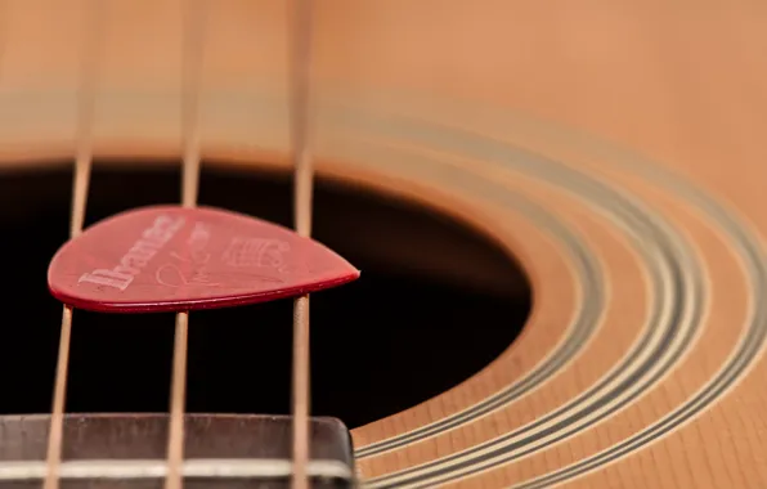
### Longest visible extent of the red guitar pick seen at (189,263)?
~29 mm.

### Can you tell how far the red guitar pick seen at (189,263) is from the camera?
~191 mm.

